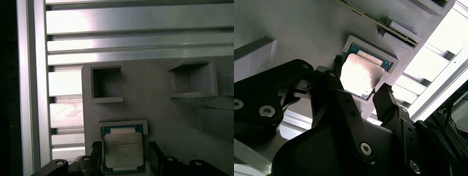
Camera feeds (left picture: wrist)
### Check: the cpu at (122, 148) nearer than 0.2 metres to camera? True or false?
true

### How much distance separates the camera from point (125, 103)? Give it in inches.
7.1 inches

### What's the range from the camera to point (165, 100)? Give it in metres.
0.180 metres

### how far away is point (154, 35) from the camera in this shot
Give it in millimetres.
190 millimetres

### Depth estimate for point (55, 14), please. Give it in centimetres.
18.7 centimetres

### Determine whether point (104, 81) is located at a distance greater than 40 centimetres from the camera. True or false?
false

